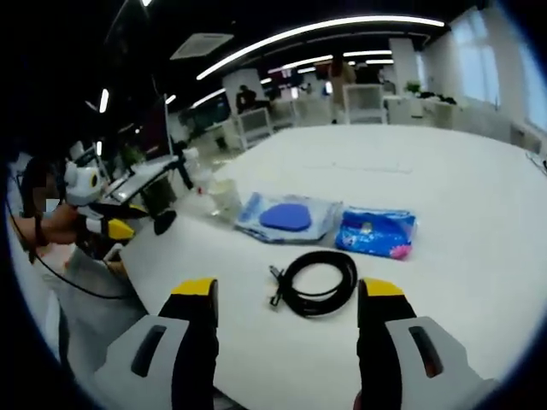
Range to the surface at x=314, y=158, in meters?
0.616 m.
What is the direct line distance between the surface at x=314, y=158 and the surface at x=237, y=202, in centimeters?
33.9 cm.
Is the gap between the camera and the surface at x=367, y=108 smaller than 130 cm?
No.
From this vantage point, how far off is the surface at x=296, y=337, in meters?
0.172 m.
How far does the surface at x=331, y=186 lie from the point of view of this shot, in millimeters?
439 mm.
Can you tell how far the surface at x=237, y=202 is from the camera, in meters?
0.399 m.
